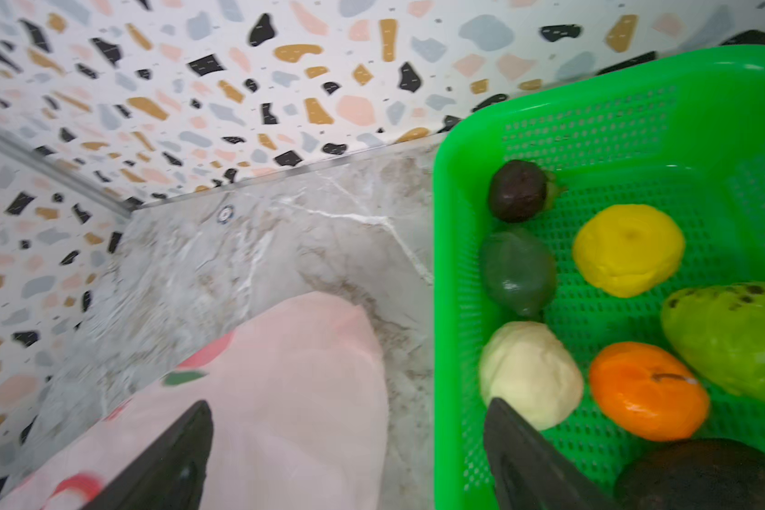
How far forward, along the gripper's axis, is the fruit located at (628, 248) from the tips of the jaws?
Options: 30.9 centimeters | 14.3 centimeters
14.3 centimeters
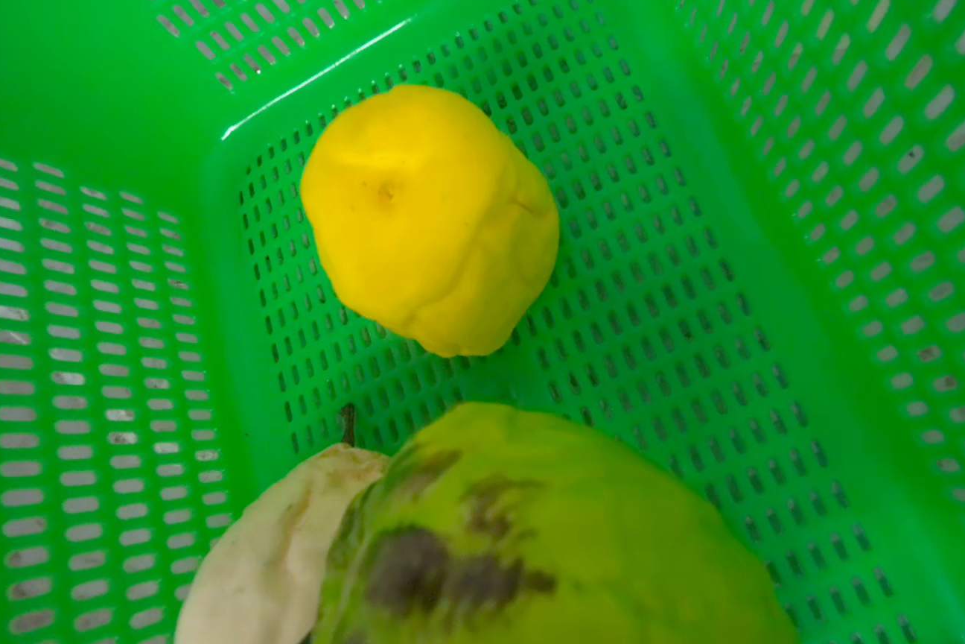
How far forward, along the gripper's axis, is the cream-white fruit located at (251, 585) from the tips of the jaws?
2.0 centimeters
